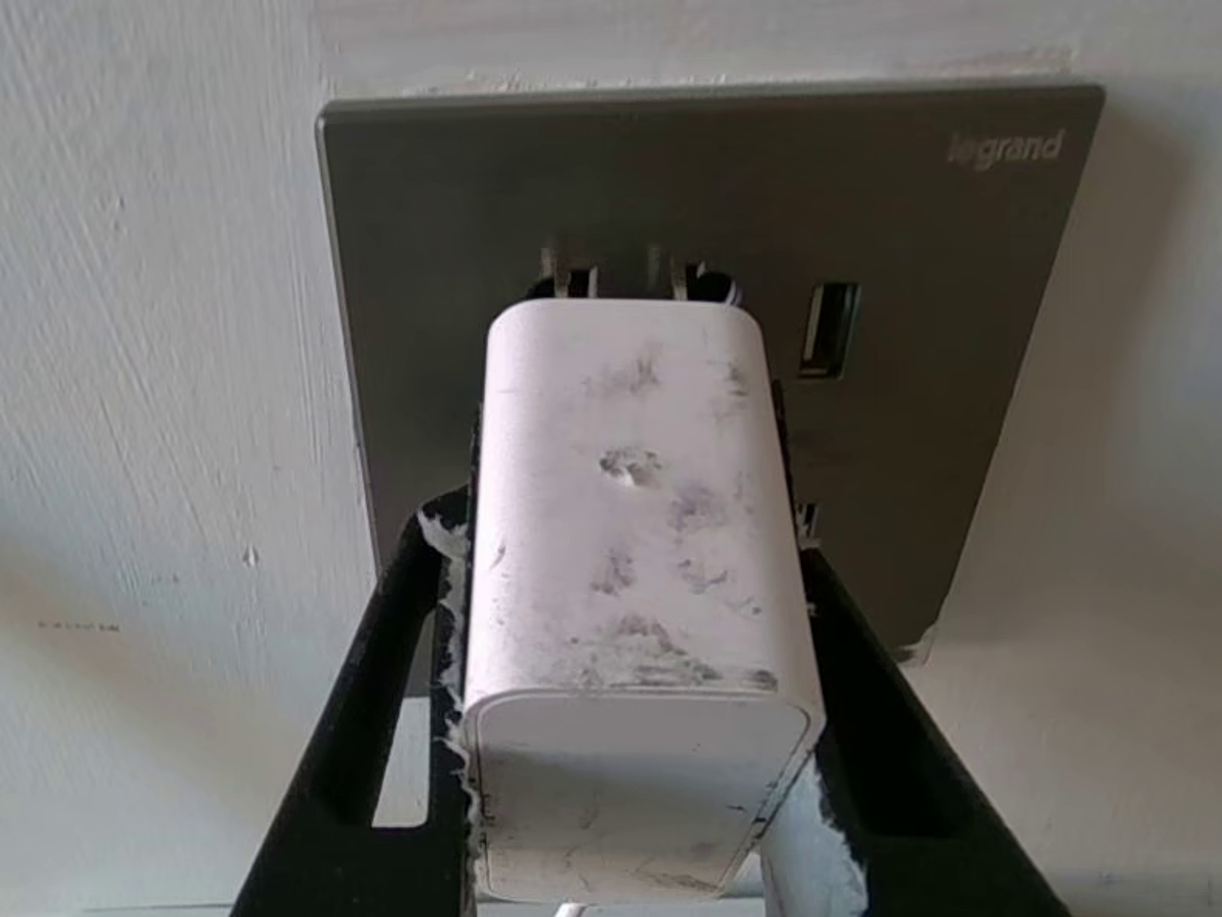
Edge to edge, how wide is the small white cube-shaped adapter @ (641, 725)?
1.2 inches
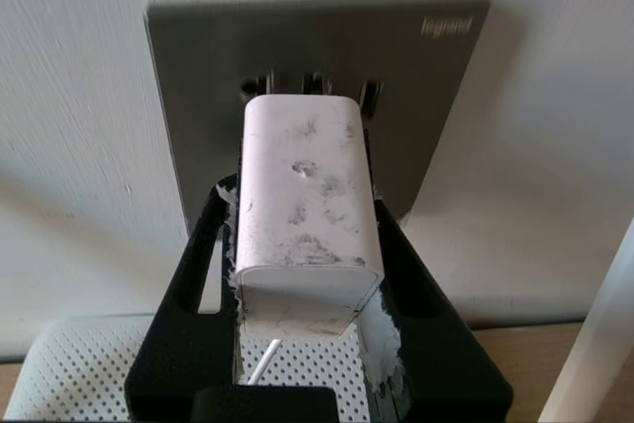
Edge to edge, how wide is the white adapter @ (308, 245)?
1.2 inches
